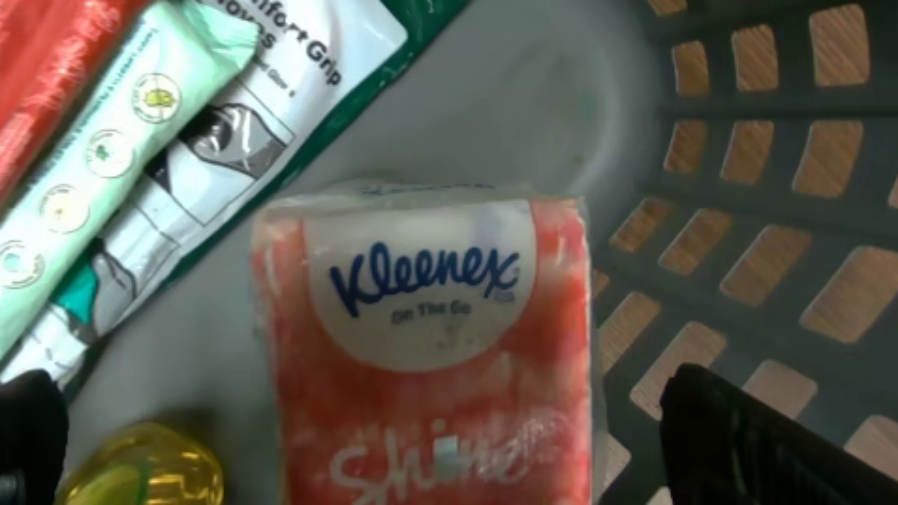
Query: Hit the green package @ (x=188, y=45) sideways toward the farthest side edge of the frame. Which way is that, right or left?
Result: right
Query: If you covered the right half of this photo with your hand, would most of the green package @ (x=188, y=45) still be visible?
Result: yes
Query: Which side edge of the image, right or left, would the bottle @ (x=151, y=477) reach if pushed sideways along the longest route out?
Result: right
